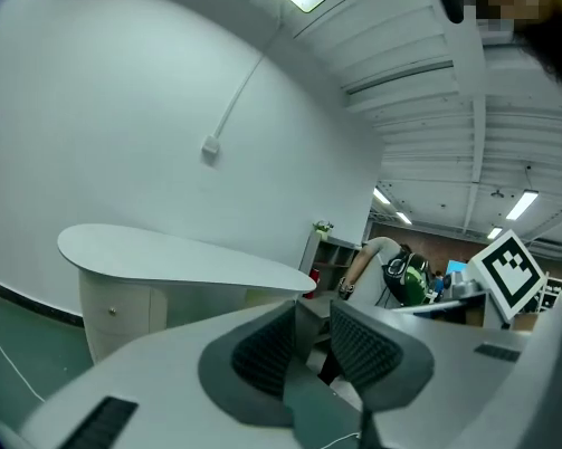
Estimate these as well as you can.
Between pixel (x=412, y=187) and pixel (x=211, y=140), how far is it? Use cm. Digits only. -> 360.5
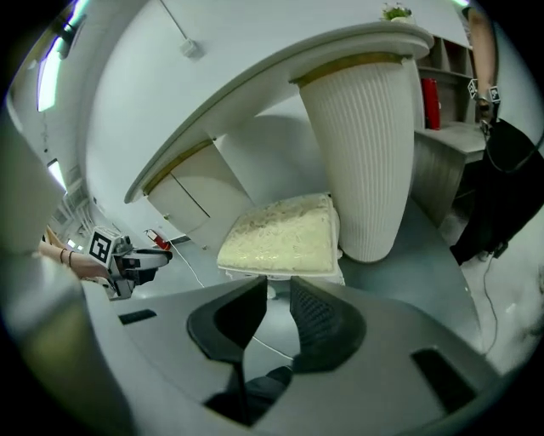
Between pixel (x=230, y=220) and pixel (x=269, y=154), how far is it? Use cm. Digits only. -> 51.1
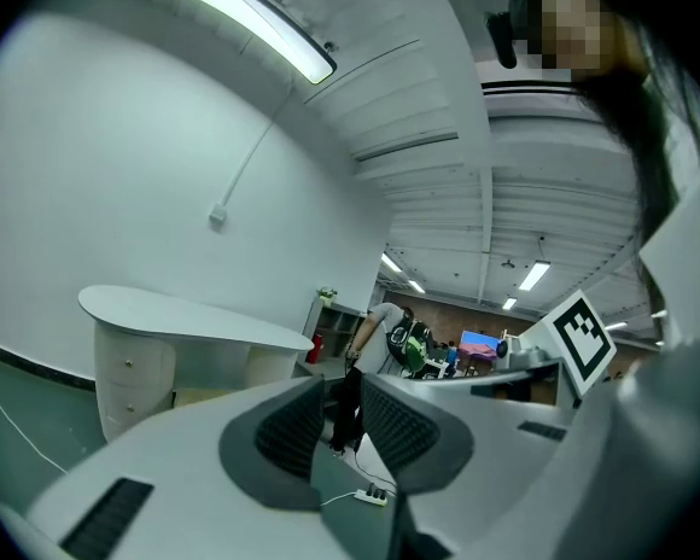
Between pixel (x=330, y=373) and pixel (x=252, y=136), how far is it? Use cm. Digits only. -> 206.5
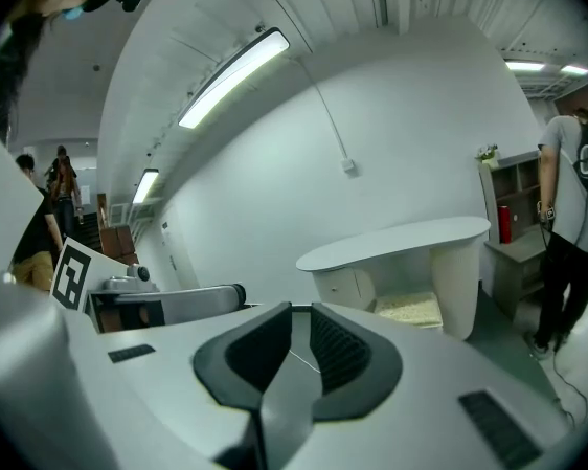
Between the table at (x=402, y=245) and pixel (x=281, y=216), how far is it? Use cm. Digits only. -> 108.1
